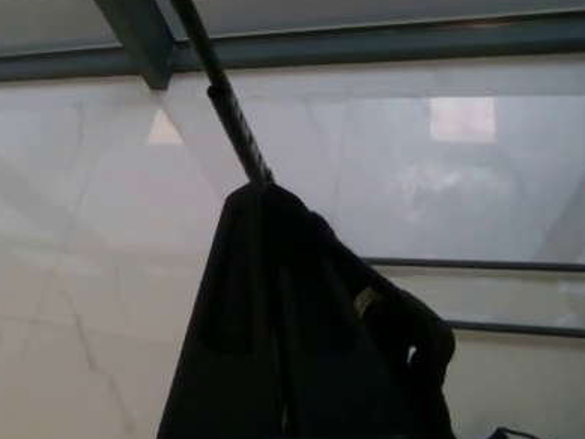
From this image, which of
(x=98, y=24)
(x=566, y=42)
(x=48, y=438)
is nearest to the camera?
(x=48, y=438)

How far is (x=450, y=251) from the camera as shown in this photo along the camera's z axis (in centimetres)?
121.0

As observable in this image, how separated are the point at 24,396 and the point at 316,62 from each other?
4.120ft

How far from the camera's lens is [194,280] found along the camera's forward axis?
1242 millimetres

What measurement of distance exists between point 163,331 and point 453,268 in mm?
718

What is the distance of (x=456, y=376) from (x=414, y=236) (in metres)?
0.329

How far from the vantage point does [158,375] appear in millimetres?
1176

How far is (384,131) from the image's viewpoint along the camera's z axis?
1.379 m

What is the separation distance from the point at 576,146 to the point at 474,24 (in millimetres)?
421

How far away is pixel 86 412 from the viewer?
1158mm

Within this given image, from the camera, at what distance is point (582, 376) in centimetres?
106.3

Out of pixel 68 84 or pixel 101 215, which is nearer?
pixel 101 215

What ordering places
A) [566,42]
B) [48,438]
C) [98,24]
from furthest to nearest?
1. [98,24]
2. [566,42]
3. [48,438]

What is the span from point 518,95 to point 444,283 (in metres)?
0.553

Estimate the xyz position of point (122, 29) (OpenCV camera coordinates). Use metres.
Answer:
(-0.499, -0.559, 1.368)

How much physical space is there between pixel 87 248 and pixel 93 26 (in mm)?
768

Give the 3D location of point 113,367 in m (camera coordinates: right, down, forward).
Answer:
(-0.460, 0.382, 1.200)

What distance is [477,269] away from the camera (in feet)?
3.870

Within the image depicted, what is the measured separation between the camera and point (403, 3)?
4.548 feet

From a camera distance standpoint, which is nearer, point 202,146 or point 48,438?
point 48,438

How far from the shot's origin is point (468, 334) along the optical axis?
1124 mm

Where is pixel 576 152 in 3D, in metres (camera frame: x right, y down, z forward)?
(0.664, -0.159, 1.268)

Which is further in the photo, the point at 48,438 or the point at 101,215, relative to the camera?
the point at 101,215
